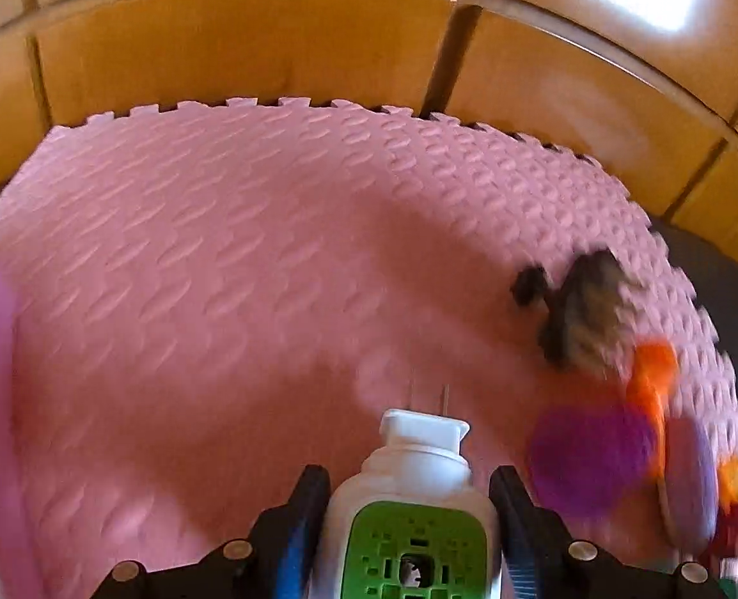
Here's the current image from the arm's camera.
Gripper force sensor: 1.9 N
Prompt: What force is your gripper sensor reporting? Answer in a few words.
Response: 1.9 N

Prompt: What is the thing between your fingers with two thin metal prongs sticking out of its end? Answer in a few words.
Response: A plug-in device

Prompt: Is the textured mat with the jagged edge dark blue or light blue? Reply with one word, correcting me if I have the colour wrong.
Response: Pink

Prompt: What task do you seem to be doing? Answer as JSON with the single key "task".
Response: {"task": "picking up or moving the white and green item between the gripper fingers"}

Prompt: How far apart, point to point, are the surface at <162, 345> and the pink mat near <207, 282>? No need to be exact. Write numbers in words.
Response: four centimetres

